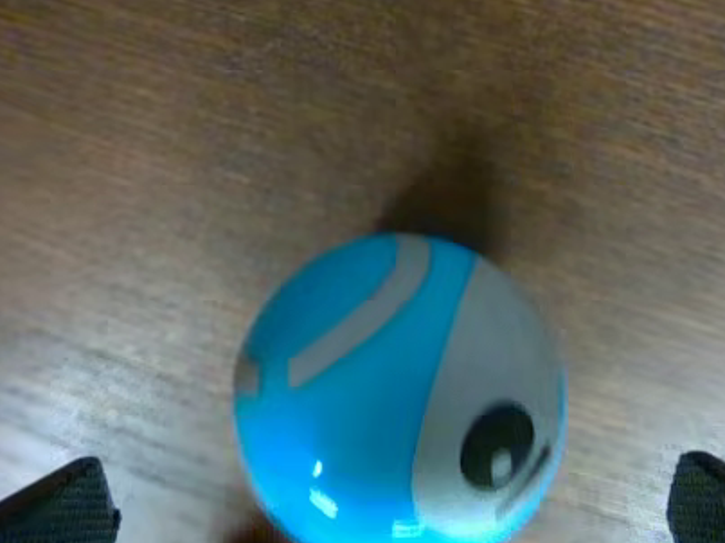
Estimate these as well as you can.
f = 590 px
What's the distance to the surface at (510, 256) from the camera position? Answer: About 13.3 centimetres.
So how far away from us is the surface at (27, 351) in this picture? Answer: About 16.9 centimetres.
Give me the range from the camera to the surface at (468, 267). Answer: About 9.5 centimetres.
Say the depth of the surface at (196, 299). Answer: About 15.4 centimetres.
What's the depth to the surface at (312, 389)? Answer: About 8.6 centimetres.
